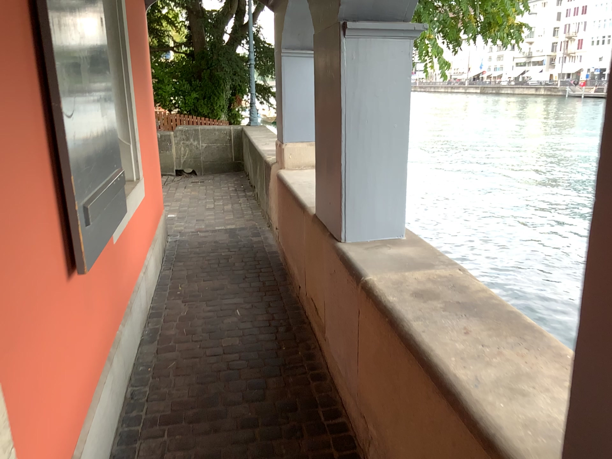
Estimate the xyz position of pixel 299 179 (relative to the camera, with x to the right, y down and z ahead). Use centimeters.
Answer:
(-1, -35, 355)

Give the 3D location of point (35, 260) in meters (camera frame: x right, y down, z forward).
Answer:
(-0.74, 0.09, 1.42)

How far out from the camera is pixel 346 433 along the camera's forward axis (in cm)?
218

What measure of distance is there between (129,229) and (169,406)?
3.44 ft

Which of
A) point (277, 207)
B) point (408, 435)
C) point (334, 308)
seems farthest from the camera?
point (277, 207)

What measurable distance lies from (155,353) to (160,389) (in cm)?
39

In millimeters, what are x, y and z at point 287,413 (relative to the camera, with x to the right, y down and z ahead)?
(-63, 826, 2295)

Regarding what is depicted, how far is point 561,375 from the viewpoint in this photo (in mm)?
1267

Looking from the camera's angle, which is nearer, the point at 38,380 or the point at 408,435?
the point at 38,380

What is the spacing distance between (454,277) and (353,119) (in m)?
0.77

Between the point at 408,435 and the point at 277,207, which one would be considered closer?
the point at 408,435

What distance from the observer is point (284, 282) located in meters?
3.80

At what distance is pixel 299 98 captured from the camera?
13.5ft

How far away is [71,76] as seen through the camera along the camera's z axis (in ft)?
5.75

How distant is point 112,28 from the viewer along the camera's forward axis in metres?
2.97

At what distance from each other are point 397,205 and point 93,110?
135cm

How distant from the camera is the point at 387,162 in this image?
2258mm

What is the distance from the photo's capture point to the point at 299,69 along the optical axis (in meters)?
4.09

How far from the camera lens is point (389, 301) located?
5.66 ft

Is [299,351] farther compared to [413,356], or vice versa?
[299,351]

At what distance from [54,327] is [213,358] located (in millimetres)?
1310

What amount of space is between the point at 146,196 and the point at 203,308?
3.09 feet

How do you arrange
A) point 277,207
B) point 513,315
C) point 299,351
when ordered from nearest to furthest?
point 513,315, point 299,351, point 277,207
